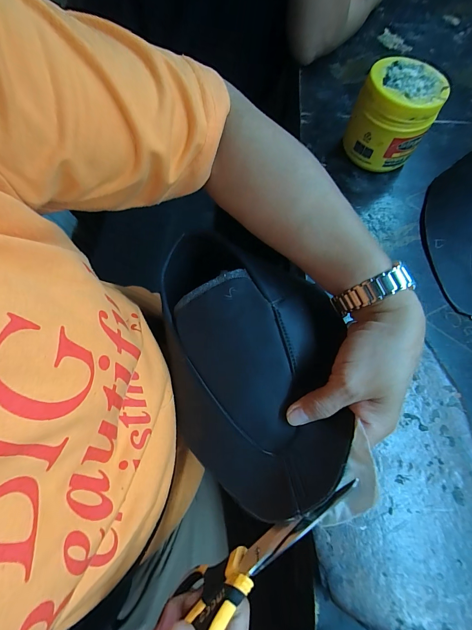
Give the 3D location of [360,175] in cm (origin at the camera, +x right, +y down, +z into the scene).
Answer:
(17.0, -19.0, 40.7)

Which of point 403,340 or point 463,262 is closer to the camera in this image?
point 403,340

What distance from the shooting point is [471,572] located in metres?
0.253

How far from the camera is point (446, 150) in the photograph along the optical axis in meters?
0.418

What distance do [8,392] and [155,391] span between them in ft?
0.419

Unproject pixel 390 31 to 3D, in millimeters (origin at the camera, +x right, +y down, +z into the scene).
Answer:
(251, -460, 483)

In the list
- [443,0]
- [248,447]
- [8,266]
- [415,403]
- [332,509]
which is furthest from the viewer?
[443,0]

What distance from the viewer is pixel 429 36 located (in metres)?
0.484

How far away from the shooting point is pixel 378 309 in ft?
0.683

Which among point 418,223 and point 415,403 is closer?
point 415,403

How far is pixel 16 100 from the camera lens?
0.140 m

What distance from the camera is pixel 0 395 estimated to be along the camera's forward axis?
0.458ft

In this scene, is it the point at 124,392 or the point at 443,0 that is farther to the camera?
the point at 443,0

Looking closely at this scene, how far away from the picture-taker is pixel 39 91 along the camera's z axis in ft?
0.477

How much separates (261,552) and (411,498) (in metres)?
0.156

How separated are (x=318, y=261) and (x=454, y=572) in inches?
11.41

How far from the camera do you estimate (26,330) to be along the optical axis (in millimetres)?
147

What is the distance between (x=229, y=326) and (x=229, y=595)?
0.601 ft

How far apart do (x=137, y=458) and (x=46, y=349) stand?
0.376 ft

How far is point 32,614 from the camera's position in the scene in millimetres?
153

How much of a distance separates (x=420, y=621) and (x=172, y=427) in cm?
25.7

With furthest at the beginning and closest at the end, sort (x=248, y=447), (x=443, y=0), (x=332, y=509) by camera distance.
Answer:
(x=443, y=0) > (x=248, y=447) > (x=332, y=509)

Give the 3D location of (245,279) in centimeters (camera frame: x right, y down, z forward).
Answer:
(0.9, -3.0, 25.7)
